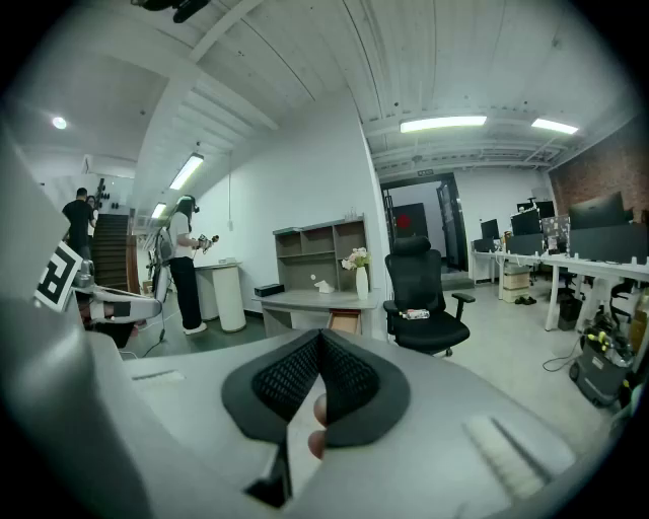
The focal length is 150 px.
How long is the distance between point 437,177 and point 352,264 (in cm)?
368.7

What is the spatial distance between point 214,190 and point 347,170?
7.495 feet

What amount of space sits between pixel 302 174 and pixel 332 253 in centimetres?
86.1

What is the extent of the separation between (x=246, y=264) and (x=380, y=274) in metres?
1.592

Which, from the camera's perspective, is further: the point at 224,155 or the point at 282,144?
the point at 224,155

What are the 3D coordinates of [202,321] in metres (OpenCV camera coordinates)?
(-1.588, 0.894, 1.641)

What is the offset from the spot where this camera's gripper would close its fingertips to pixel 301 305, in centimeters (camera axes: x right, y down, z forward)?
(-12.8, 28.7, 88.4)

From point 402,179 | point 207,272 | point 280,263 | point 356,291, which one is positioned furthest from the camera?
point 402,179

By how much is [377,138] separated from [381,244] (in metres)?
2.066

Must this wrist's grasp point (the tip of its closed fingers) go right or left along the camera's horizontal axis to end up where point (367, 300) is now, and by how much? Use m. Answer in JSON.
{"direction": "right", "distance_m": 0.296}

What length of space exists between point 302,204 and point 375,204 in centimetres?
69.6

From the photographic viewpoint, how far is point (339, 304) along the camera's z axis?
90.9 centimetres

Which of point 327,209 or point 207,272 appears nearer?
point 327,209

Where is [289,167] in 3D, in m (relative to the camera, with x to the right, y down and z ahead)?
(-0.351, -0.945, 1.519)

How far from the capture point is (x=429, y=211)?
11.377 ft

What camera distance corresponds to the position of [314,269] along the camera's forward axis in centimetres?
143.9

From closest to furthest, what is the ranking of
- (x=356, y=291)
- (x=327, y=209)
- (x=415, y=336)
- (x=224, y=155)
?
1. (x=415, y=336)
2. (x=356, y=291)
3. (x=327, y=209)
4. (x=224, y=155)

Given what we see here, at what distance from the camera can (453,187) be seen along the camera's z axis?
274.2cm

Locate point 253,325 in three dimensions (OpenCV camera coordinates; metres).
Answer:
(-0.808, 0.837, 1.620)

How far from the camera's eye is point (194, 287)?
145.6 cm

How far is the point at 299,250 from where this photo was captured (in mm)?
1497

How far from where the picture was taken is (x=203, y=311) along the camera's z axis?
1.690 meters

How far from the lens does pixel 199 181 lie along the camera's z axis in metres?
2.469

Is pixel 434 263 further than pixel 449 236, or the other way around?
pixel 449 236

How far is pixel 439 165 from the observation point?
8.261ft

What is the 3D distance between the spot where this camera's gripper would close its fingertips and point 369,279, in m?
1.073

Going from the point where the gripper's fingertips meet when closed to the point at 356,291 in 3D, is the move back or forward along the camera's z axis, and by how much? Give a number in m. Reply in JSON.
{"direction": "forward", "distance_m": 1.085}
